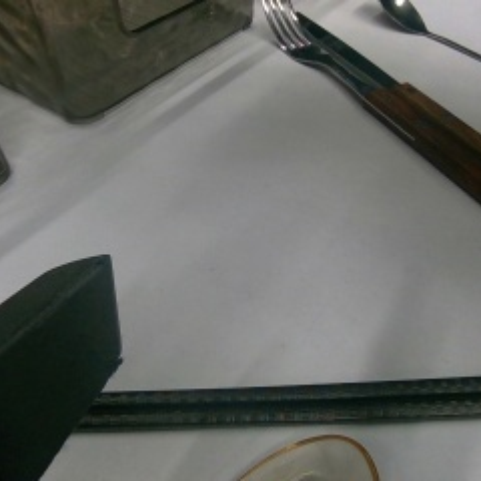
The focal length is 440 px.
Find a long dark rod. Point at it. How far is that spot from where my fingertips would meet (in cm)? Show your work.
Where the fingertips would meet: at (328, 265), depth ~ 11.2 cm
Long dark rod: at (325, 401), depth ~ 13.3 cm
Ahead = object depth - fingertip depth = 13.3 - 11.2 = 2.1 cm
Right of the fingertips ~ 0.1 cm
Down from the fingertips ~ 4.3 cm
Distance = sqrt(ahead**2 + right**2 + down**2) = sqrt(2.1**2 + 0.1**2 + 4.3**2) = 4.8 cm
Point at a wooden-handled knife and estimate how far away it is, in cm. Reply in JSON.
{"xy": [455, 145], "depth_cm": 21.1}
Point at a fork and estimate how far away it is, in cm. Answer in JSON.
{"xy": [289, 31], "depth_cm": 27.8}
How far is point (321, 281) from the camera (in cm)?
16.4
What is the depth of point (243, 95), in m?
0.238
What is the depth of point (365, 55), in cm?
28.2
